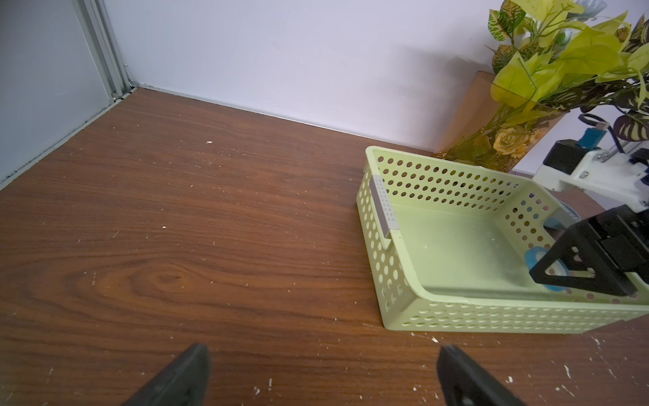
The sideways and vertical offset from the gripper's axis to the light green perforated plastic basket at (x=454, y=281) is 16.8 centimeters to the right and 11.6 centimeters down.
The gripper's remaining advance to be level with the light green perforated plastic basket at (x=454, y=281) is 16.6 centimeters.
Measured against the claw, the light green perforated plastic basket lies right.
